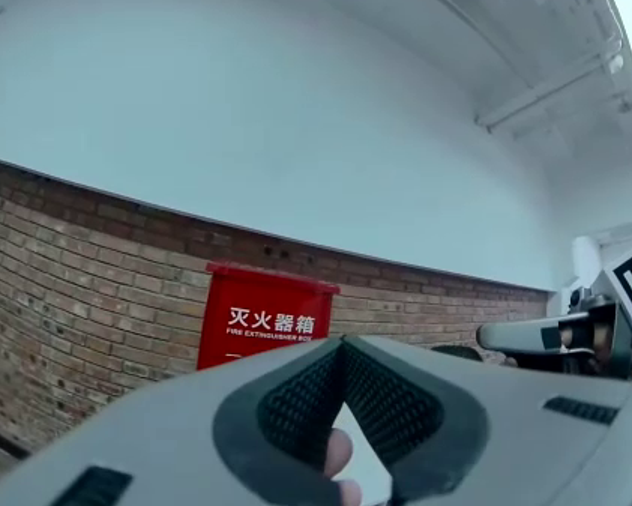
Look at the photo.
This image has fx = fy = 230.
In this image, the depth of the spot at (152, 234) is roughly 82.7 centimeters.
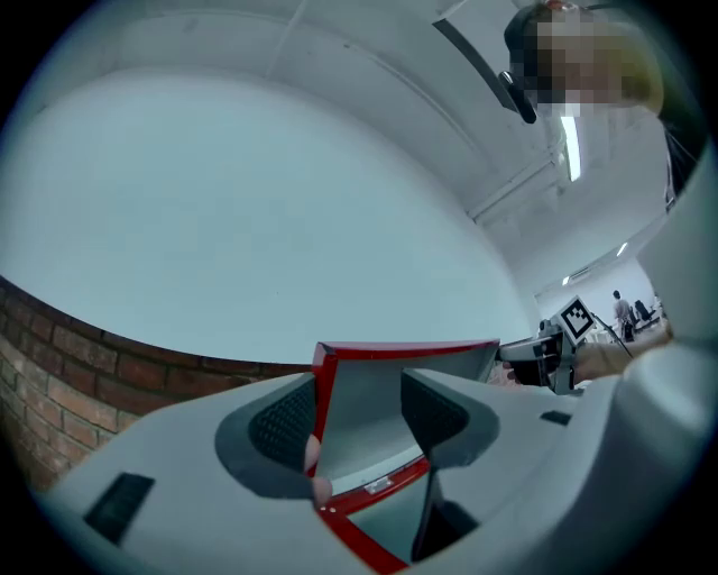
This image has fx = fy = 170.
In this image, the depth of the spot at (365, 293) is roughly 35.4 centimeters.
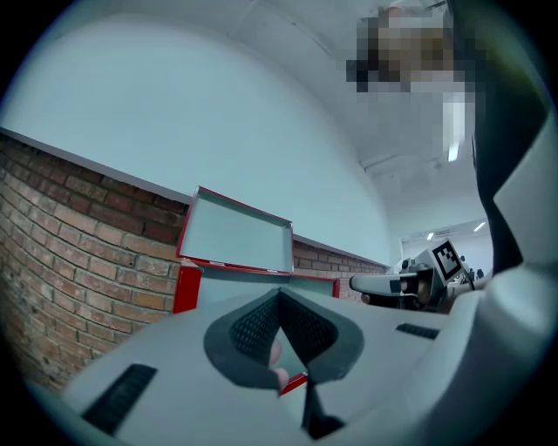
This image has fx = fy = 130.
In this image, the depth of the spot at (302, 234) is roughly 60.7 centimeters.
